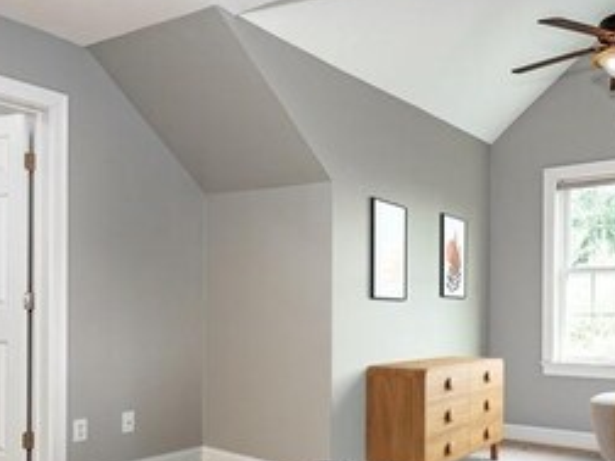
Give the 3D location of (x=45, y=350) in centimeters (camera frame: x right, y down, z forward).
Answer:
(-144, 68, 381)

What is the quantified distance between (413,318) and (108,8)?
2.73 metres

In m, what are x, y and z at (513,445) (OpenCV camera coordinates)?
(1.69, 1.76, 5.23)

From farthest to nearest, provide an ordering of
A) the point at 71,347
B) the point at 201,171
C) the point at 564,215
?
the point at 564,215 → the point at 201,171 → the point at 71,347

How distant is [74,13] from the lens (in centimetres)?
376

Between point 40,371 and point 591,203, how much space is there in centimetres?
422

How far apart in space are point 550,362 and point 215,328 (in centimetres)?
275

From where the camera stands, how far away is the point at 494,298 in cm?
578

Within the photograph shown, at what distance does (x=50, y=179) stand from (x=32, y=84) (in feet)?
1.63

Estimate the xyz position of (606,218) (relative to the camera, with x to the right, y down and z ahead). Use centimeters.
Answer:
(239, -8, 530)

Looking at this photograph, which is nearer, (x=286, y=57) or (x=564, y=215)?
(x=286, y=57)

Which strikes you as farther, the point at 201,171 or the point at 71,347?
the point at 201,171

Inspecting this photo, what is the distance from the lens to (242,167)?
443 cm

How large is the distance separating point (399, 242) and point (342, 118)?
3.15 feet

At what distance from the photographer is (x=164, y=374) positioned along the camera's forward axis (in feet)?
14.5

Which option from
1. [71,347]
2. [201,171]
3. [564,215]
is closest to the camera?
[71,347]

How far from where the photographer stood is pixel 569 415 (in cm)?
518

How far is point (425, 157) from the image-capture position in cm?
515

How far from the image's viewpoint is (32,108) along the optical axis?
3.99 m

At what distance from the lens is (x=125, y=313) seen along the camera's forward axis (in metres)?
4.22

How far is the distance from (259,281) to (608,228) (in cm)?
285

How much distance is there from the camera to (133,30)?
395cm
